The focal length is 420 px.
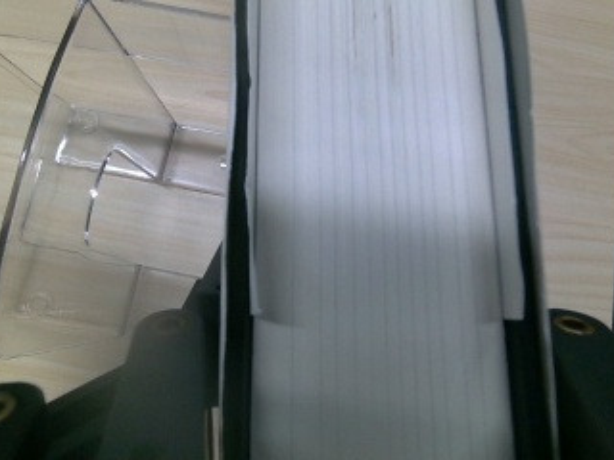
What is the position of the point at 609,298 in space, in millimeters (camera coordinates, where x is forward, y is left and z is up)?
(264, -193, -43)

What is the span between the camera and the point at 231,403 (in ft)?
0.215

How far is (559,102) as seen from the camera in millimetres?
283

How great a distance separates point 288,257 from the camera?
67mm

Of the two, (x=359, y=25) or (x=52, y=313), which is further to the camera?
(x=52, y=313)

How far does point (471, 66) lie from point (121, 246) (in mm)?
252

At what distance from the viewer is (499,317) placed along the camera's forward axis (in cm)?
6.6

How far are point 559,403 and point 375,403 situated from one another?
0.027m

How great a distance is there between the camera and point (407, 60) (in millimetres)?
70

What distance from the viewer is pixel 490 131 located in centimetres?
6.8

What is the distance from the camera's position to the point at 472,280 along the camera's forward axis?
6.6cm

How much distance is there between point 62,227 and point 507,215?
28.1cm

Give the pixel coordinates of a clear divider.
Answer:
(93, 221)

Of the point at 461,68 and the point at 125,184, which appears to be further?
the point at 125,184

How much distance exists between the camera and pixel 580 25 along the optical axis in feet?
0.953

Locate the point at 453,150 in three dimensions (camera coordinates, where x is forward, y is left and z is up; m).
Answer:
(0.068, -0.024, 0.013)

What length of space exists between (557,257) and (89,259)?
30.3 centimetres
